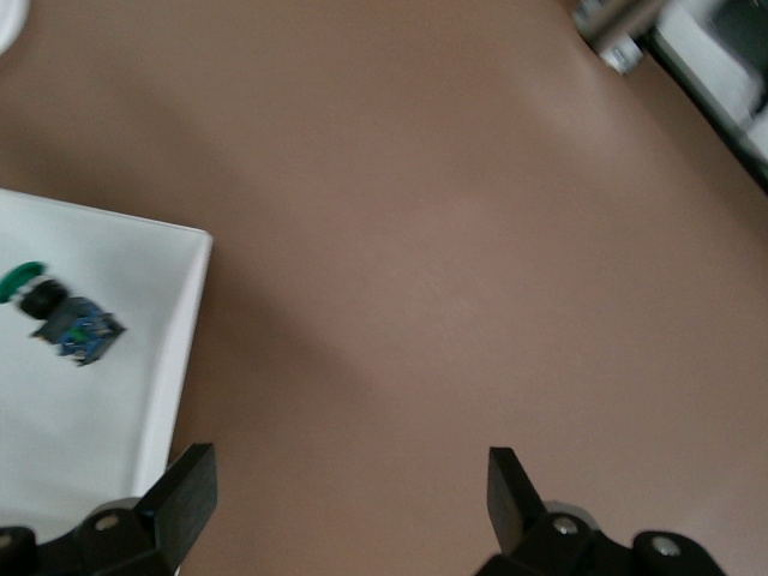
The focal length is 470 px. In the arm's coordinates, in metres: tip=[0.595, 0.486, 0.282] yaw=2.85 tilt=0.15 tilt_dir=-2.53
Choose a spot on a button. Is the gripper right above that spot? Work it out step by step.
Button: at (65, 322)
Where the gripper would land: (346, 353)
Gap right in the picture ≈ -0.220 m
Gap up in the picture ≈ 0.038 m
Picture right, in the arm's axes = (cos(yaw), sin(yaw)) = (cos(2.85), sin(2.85)) = (-0.958, 0.287)
Picture up, in the arm's axes = (-sin(yaw), cos(yaw)) = (-0.287, -0.958)
Move = gap right × picture right + gap up × picture up = -0.220 × (-0.958, 0.287) + 0.038 × (-0.287, -0.958) = (0.200, -0.100) m
Goal = tip + move = (0.595, 0.486) + (0.200, -0.100) = (0.795, 0.386) m
Distance to move = √(0.200² + (-0.100)²) = 0.224 m
Lined up (within 0.02 m)? 0.224 ≥ 0.02, so no
